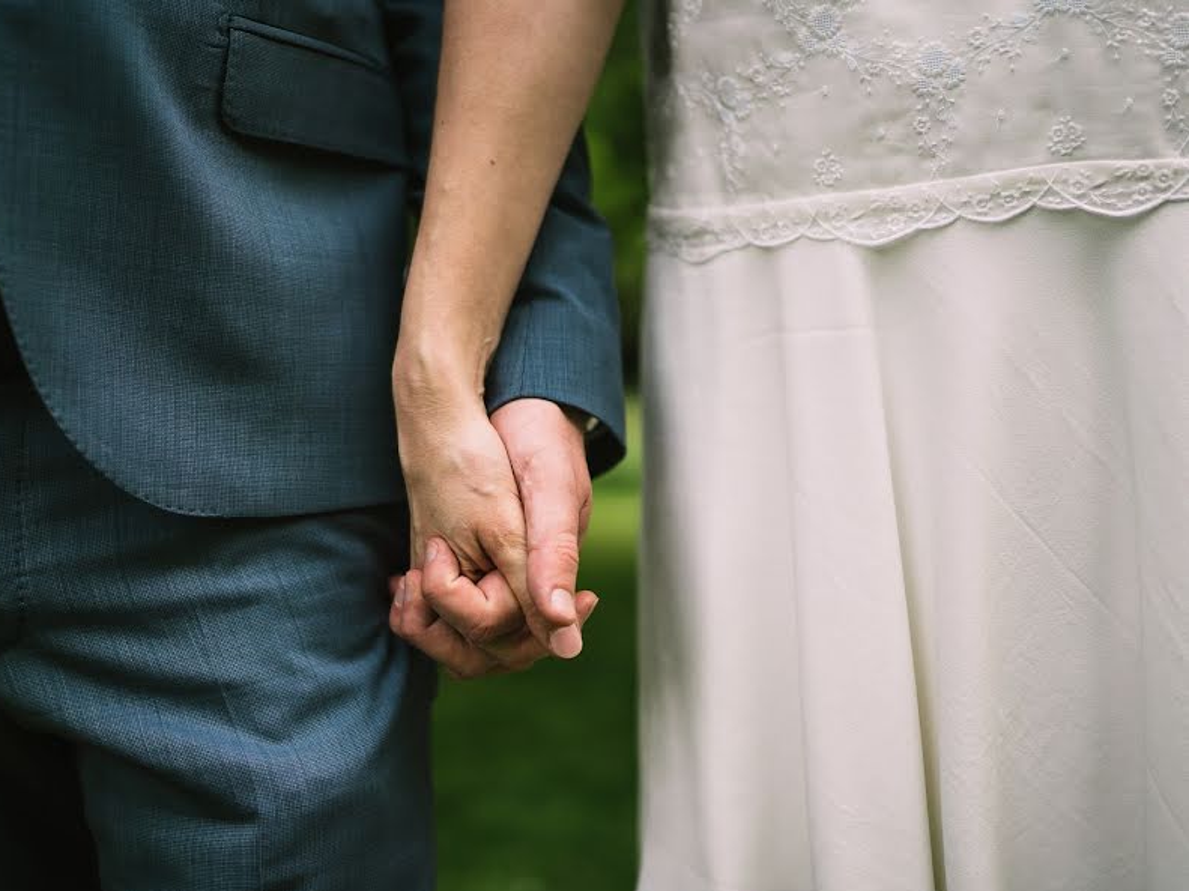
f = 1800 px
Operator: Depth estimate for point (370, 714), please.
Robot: 1.137 metres.
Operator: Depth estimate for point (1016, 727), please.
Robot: 1.115 metres.
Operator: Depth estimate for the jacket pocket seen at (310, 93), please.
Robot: 1.123 metres.
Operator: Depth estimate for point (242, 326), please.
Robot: 1.103 metres.
